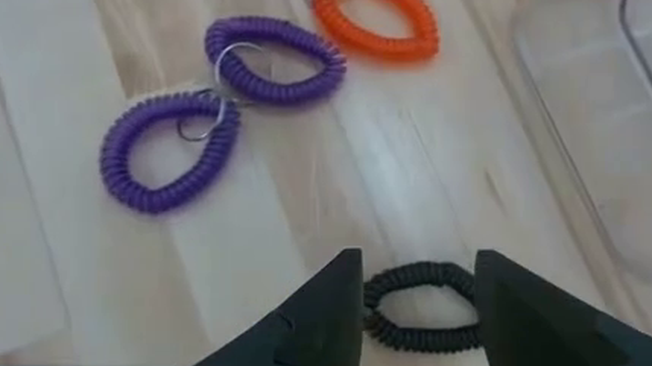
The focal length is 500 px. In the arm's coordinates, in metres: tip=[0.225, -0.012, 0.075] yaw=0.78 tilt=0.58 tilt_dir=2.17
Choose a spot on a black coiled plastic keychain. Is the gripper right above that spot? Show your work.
Black coiled plastic keychain: pixel (443, 275)
Spot straight below the gripper: (373, 276)
Gap right in the image: about 0.028 m
Gap up in the image: about 0.001 m
Image right, in the arm's axes = (cos(yaw), sin(yaw)) = (cos(0.78), sin(0.78)) = (0.711, 0.703)
Image up, in the arm's axes = (-sin(yaw), cos(yaw)) = (-0.703, 0.711)
Move = gap right * image right + gap up * image up = 0.028 * (0.711, 0.703) + 0.001 * (-0.703, 0.711) = (0.019, 0.020) m
New position = tip + move = (0.225, -0.012) + (0.019, 0.020) = (0.244, 0.008) m
Length of the move = sqrt(0.019^2 + 0.020^2) = 0.028 m
Lined up (within 0.02 m)? 0.028 >= 0.02, so no
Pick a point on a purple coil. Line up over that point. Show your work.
Purple coil: pixel (246, 28)
Spot straight below the gripper: (373, 276)
Gap right in the image: about -0.054 m
Gap up in the image: about 0.102 m
Image right, in the arm's axes = (cos(yaw), sin(yaw)) = (cos(0.78), sin(0.78)) = (0.711, 0.703)
Image up, in the arm's axes = (-sin(yaw), cos(yaw)) = (-0.703, 0.711)
Move = gap right * image right + gap up * image up = -0.054 * (0.711, 0.703) + 0.102 * (-0.703, 0.711) = (-0.110, 0.035) m
New position = tip + move = (0.225, -0.012) + (-0.110, 0.035) = (0.115, 0.023) m
Length of the move = sqrt((-0.110)^2 + 0.035^2) = 0.115 m
Lined up before the move (within 0.02 m)? 0.115 >= 0.02, so no
